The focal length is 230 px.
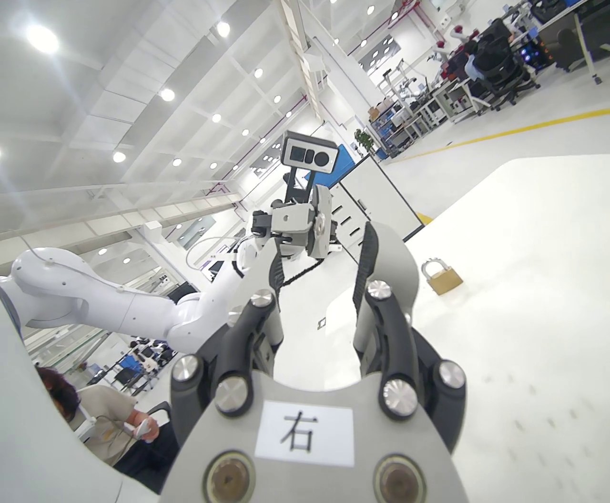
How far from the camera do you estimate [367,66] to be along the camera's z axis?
6.114 meters

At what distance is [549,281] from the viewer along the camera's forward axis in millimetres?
250

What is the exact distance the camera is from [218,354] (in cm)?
8.1

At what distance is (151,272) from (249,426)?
729.1cm

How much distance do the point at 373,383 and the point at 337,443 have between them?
0.021 meters

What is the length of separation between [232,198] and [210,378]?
25.055 feet

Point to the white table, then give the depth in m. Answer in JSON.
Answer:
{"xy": [534, 228], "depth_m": 0.322}

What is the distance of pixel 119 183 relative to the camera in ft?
15.267

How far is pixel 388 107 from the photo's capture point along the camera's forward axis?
19.156 ft

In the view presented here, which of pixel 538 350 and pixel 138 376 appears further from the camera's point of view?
pixel 138 376

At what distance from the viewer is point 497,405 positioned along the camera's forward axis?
198mm

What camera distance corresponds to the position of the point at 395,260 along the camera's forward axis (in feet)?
0.360

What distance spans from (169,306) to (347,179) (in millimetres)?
1941

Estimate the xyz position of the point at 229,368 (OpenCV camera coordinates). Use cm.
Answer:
(-2.7, 4.4, 7.3)

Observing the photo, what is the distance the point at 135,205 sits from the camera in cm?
516.7

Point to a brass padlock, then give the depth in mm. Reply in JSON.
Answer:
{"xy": [442, 277], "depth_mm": 355}

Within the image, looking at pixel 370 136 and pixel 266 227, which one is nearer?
pixel 266 227

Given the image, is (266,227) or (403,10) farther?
(403,10)

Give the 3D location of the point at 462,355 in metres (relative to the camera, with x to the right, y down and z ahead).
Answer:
(0.182, 0.143, 0.264)
